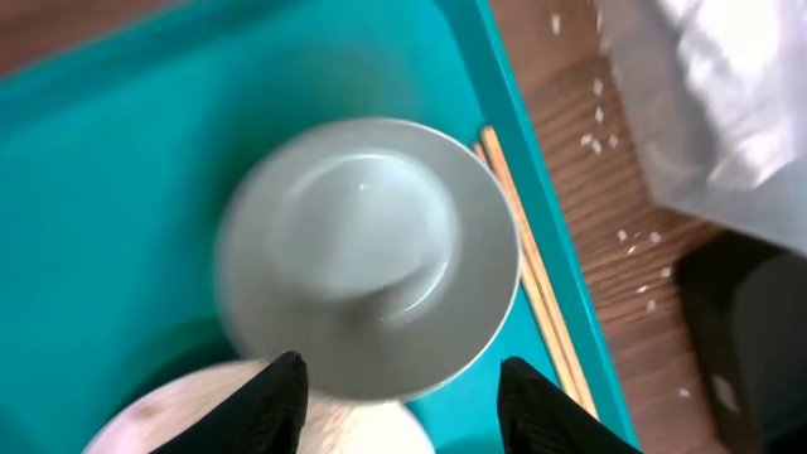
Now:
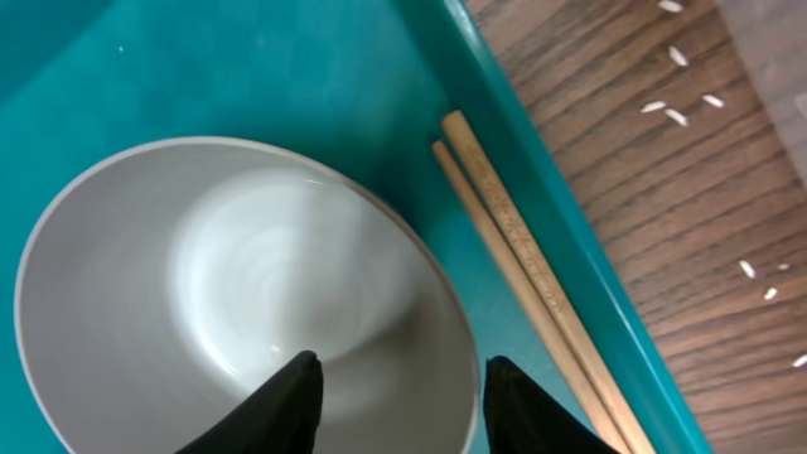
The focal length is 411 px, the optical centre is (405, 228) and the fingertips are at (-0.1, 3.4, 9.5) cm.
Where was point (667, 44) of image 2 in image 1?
[596, 105]
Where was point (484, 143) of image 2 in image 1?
[504, 148]
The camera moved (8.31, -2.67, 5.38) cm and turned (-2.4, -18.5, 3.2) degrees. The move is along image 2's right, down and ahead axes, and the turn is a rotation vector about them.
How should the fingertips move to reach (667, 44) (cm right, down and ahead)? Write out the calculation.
In image 1: (596, 105)
Lens distortion: small
Without the rotation = (596, 105) rotated by (2.4, 18.5, -3.2) degrees = (789, 35)
Shift in x = 789 - 667 = 122 px
Pixels from centre = 789 - 405 = 384 px
Depth = (focal length * move right - pixels from centre * move ahead) / shift = (411 * 8.31 - 384 * 5.38) / 122 = (3415.41 - 2065.92) / 122 = 1349.49 / 122 = 11.1 cm
Right of the camera = (x - centre x) * depth / focal length = (667 - 405) * 11.1 / 411 = 7.1 cm
Down from the camera = (y - centre y) * depth / focal length = (44 - 228) * 11.1 / 411 = -5.0 cm
From the fingertips = (right, down, depth) - fingertips = (7.1, -5.0, 11.1) - (-0.1, 3.4, 9.5) = (7.2, -8.4, 1.6) cm
Would the fingertips close on that exact spot? no
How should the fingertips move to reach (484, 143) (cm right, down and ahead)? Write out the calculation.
In image 1: (504, 148)
Lens distortion: small
Without the rotation = (504, 148) rotated by (2.4, 18.5, -3.2) degrees = (658, 106)
Shift in x = 658 - 484 = 174 px
Pixels from centre = 658 - 405 = 253 px
Depth = (focal length * move right - pixels from centre * move ahead) / shift = (411 * 8.31 - 253 * 5.38) / 174 = (3415.41 - 1361.14) / 174 = 2054.27 / 174 = 11.8 cm
Right of the camera = (x - centre x) * depth / focal length = (484 - 405) * 11.8 / 411 = 2.3 cm
Down from the camera = (y - centre y) * depth / focal length = (143 - 228) * 11.8 / 411 = -2.4 cm
From the fingertips = (right, down, depth) - fingertips = (2.3, -2.4, 11.8) - (-0.1, 3.4, 9.5) = (2.4, -5.8, 2.3) cm
Would the fingertips close on that exact spot? no
